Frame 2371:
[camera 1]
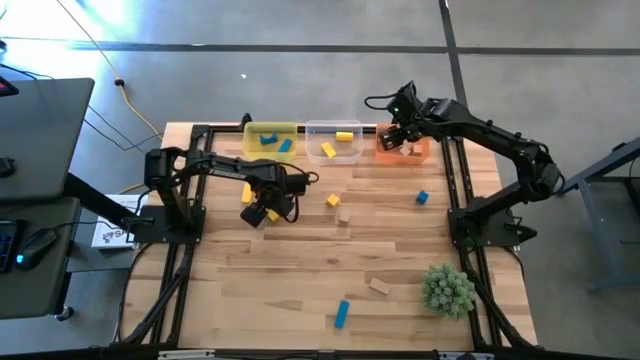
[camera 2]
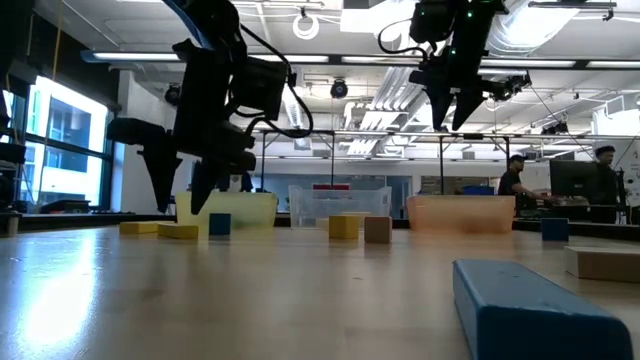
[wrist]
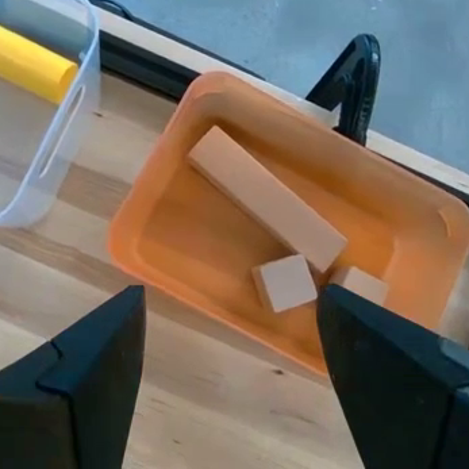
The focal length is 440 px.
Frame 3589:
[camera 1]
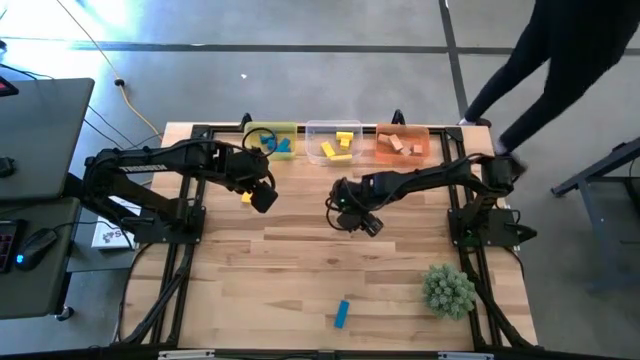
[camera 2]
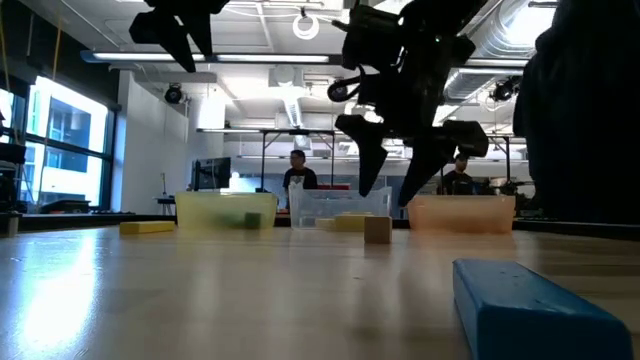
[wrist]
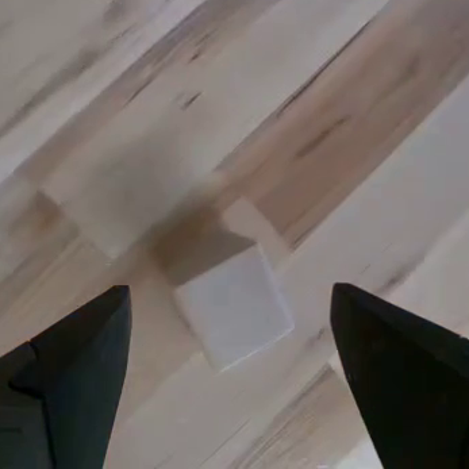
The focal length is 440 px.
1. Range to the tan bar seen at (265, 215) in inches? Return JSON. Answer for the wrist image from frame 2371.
{"estimate_in": 12}
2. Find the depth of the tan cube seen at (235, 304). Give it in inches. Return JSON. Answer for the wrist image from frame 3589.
{"estimate_in": 5}
